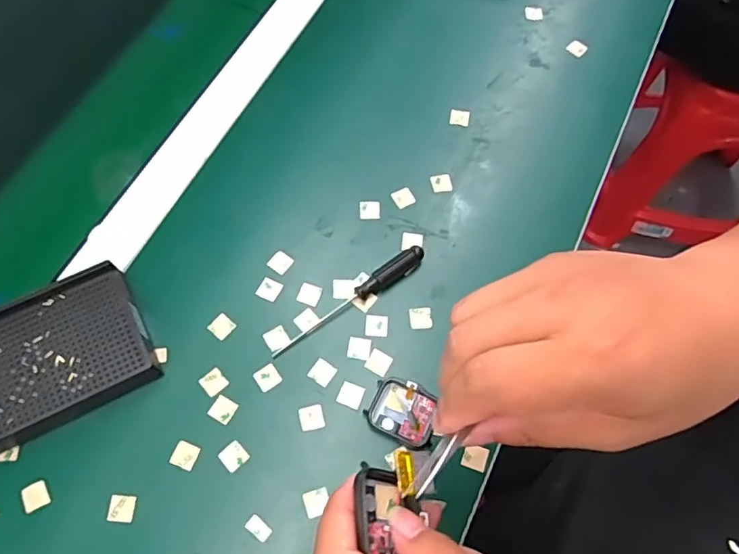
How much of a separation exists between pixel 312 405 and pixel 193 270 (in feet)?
0.45

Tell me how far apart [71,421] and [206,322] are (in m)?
0.11

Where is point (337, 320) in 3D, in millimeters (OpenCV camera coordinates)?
(-24, 32, 389)

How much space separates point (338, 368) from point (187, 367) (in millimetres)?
106

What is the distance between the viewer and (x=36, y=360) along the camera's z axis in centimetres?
35.7

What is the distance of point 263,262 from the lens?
409mm

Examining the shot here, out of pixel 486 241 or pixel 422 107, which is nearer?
pixel 486 241

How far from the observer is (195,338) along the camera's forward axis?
382 mm

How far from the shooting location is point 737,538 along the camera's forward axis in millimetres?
249

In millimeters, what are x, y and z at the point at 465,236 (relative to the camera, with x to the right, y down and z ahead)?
(74, -31, 425)

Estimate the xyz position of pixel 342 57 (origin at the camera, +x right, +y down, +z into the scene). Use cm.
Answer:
(-2.5, -19.5, 48.9)

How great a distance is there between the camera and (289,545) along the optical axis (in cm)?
32.8

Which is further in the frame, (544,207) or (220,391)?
(544,207)

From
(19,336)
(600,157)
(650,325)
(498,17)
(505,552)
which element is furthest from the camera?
(498,17)

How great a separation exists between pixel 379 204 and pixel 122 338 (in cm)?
21.5

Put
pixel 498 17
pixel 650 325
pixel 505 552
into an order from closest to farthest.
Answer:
pixel 650 325 < pixel 505 552 < pixel 498 17

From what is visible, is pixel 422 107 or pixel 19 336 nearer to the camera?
pixel 19 336

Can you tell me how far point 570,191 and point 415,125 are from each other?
0.458 ft

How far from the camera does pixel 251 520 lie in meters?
0.33

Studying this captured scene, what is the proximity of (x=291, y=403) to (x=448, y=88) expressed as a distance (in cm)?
30.5

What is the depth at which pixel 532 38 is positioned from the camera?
0.51 m

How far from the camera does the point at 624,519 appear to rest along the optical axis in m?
0.31

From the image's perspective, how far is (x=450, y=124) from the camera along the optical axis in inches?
18.42
